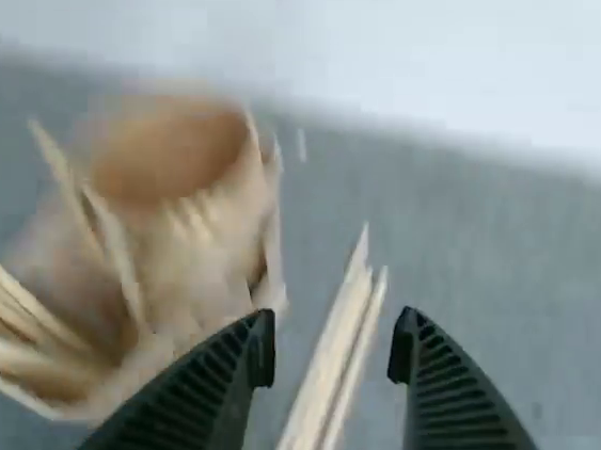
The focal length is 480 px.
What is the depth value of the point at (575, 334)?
33.1 centimetres
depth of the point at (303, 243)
37.5 centimetres
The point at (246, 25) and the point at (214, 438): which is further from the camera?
the point at (246, 25)
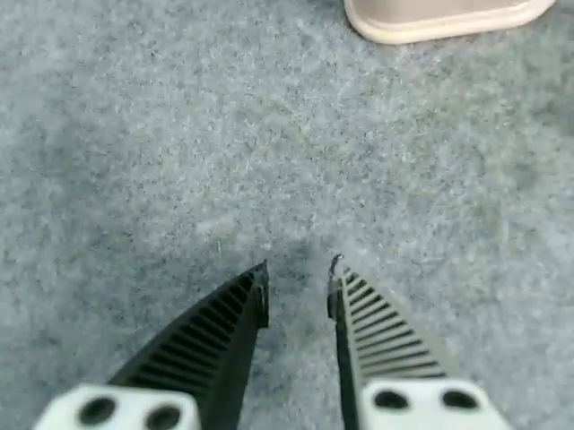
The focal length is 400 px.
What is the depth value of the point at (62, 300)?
15.3 centimetres
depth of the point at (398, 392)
7.4 centimetres
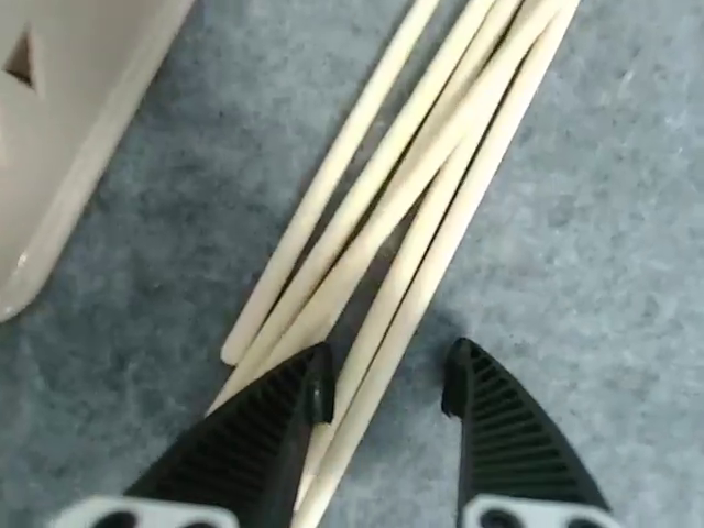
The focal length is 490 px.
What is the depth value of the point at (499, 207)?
12.4 centimetres
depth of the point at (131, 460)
11.8 centimetres
